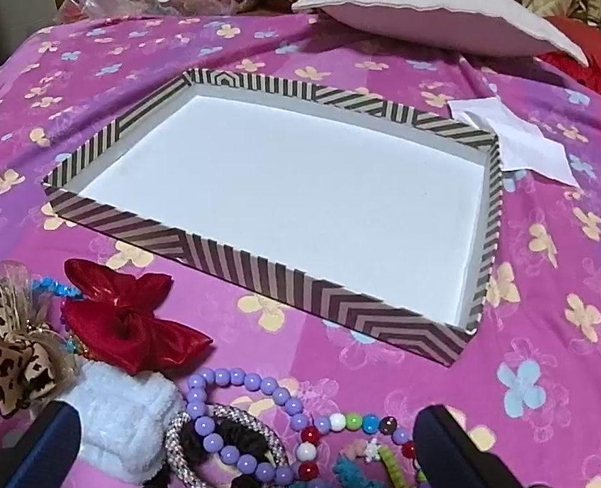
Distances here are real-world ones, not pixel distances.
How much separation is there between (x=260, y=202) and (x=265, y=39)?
13.74 inches

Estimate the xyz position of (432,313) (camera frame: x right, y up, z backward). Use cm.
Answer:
(8.4, -4.2, -25.1)

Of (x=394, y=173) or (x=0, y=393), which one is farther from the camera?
(x=394, y=173)

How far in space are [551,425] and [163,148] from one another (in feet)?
1.260

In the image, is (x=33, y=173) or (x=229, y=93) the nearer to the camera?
(x=33, y=173)

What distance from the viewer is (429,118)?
362mm

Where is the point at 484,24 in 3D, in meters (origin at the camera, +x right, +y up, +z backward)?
(0.262, 0.306, -0.482)

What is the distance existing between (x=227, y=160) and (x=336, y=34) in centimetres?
38.8

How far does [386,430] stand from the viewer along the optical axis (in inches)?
7.60

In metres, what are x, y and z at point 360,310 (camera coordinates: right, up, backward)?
(0.033, -0.036, -0.223)

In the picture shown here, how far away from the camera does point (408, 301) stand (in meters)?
0.256

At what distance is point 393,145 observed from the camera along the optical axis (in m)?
0.379

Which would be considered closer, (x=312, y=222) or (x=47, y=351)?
(x=47, y=351)

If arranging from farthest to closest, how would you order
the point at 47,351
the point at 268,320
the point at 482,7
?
the point at 482,7 > the point at 268,320 > the point at 47,351

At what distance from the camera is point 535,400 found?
8.21 inches

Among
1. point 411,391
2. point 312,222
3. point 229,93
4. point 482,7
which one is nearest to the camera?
point 411,391

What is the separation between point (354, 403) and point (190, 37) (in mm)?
626

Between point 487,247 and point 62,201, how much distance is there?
31.3cm

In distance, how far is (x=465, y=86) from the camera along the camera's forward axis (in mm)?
502

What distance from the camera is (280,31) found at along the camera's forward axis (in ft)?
2.096

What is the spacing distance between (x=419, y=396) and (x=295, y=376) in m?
0.071

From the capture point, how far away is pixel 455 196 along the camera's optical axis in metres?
0.332

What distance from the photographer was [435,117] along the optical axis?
1.176 ft
